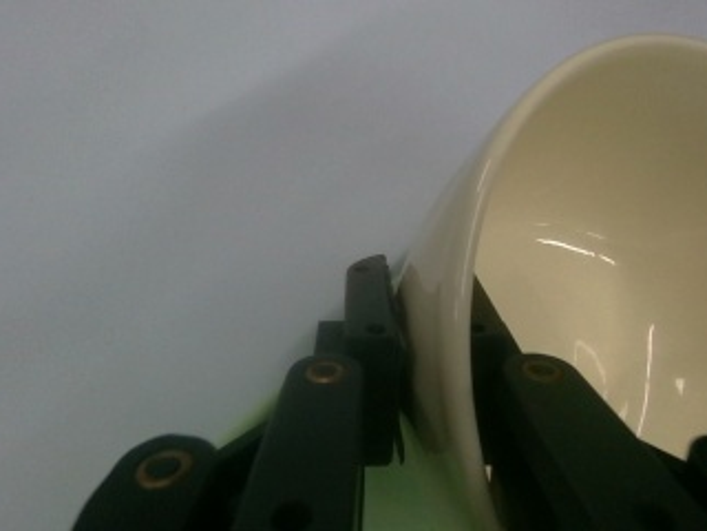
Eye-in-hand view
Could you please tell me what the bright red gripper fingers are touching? The gripper fingers are actually black, and they are on either side of a cream bowl's rim.
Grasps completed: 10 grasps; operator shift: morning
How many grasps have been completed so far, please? So far, 10 grasps have been completed.
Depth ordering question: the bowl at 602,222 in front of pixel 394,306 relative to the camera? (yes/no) No
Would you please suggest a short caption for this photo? Gripper at the rim of a cream bowl
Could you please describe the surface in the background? A plain, pale greyish-white surface
